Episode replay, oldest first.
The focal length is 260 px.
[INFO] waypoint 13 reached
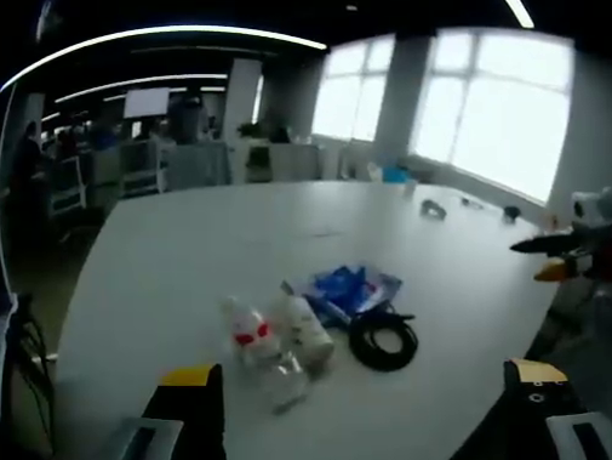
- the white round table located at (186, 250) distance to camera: 57.2cm
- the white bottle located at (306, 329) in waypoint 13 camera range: 30.1cm
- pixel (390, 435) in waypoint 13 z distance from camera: 21.1cm
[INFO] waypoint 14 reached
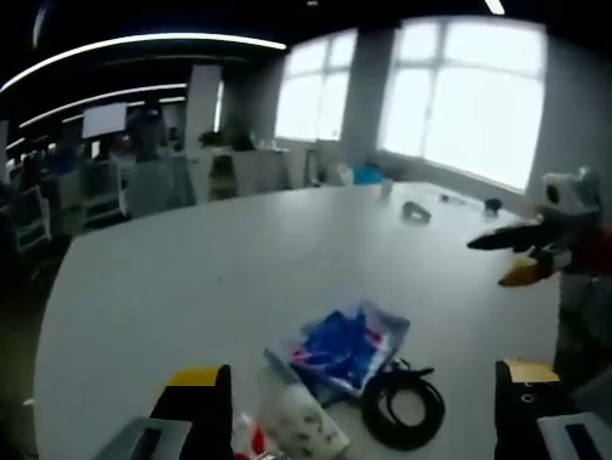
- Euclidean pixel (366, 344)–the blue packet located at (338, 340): 4.3cm
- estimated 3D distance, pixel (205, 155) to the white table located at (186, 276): 317.4cm
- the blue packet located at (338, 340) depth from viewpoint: 33.8cm
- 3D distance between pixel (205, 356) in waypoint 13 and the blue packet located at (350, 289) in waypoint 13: 26.2cm
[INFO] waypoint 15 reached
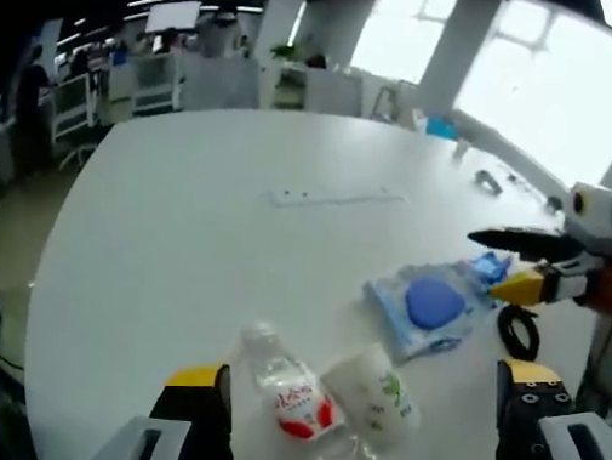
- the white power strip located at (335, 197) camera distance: 49.2cm
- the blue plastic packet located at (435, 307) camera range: 30.8cm
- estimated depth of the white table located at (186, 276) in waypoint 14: 52.1cm
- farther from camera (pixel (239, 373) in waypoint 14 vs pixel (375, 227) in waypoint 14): pixel (375, 227) in waypoint 14
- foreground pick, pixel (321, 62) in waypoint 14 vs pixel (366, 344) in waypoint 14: pixel (366, 344) in waypoint 14
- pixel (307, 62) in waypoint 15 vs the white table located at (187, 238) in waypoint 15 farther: pixel (307, 62) in waypoint 15
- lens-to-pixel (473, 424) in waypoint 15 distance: 18.6cm
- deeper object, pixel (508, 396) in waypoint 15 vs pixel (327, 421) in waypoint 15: pixel (327, 421) in waypoint 15
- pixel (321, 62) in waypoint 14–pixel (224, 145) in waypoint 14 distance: 185.1cm
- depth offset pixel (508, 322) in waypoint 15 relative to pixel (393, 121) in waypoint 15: -132.5cm
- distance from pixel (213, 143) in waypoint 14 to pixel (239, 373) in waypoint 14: 350.7cm
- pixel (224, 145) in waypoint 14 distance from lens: 338.1cm
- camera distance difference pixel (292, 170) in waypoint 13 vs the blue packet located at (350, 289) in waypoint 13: 137.7cm
